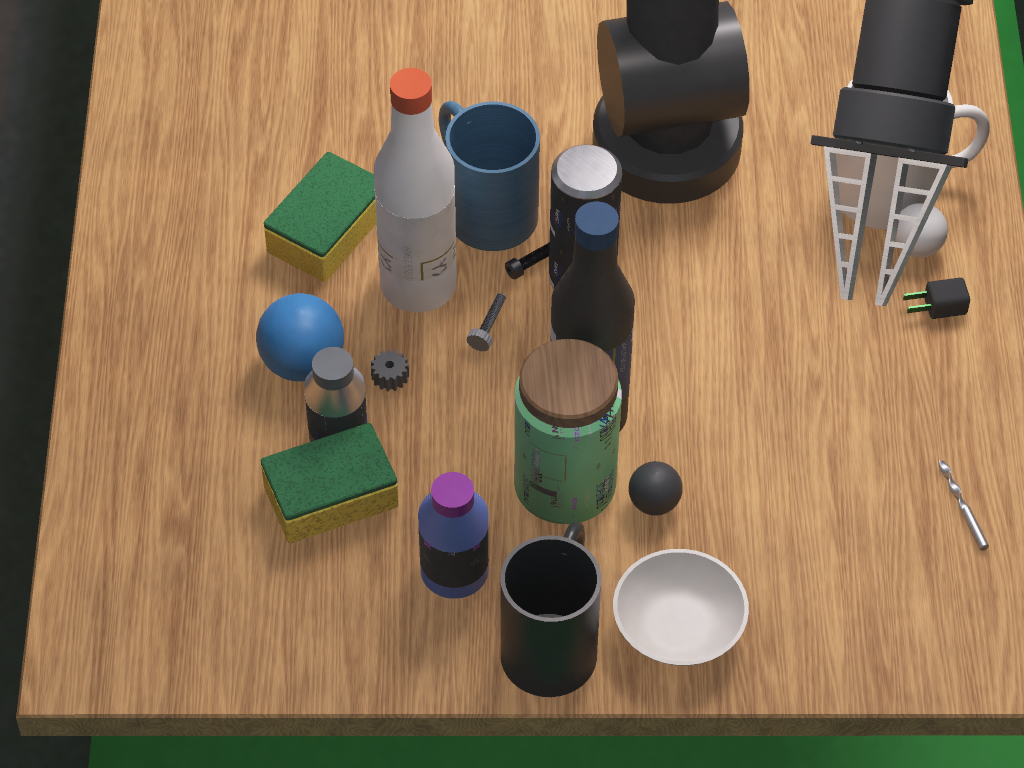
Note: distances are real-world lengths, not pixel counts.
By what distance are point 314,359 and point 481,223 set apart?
219 millimetres

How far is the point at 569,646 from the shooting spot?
1.890 metres

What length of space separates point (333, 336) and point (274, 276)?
0.395 feet

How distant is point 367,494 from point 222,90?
0.442m

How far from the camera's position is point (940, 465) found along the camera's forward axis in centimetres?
205.2

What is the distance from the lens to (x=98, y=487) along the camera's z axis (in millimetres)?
2044

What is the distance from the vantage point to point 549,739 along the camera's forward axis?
8.915 ft

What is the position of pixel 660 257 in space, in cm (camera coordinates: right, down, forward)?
(11.7, -10.0, 217.4)

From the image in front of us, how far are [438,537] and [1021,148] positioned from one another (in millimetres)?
1444

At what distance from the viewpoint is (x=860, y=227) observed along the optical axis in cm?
171.1

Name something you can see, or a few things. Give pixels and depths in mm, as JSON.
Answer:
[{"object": "jar", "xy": [566, 431], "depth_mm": 1929}, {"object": "bottle", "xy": [453, 537], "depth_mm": 1928}]

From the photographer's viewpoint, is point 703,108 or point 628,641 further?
point 703,108

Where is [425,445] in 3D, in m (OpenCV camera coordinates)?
(-0.065, 0.046, 2.068)

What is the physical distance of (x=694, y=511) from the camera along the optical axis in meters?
2.034

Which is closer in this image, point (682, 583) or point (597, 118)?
point (682, 583)

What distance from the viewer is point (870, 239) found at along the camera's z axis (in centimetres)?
218.6

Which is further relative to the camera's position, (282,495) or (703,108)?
(703,108)

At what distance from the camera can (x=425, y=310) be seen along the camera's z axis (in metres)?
2.140
